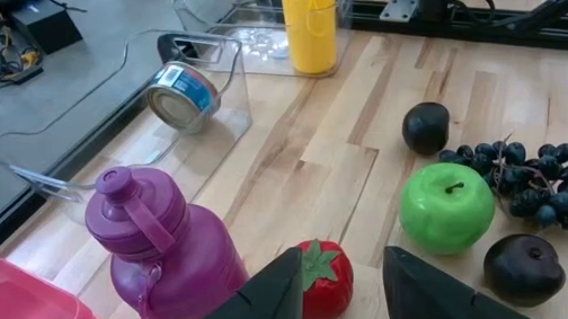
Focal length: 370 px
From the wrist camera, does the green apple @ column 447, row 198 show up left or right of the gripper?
right
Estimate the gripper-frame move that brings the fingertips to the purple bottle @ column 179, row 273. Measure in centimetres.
left: 8.2 centimetres; down: 5.2 centimetres; forward: 7.5 centimetres
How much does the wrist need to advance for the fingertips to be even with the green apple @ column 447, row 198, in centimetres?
around 18.5 centimetres
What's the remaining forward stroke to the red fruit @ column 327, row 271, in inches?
around 5.7 inches
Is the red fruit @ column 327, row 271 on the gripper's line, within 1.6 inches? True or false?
false
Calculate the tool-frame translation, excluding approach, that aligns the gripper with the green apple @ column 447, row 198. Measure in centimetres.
right: 10.1 centimetres; down: 4.9 centimetres
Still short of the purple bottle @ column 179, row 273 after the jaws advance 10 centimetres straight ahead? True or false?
false
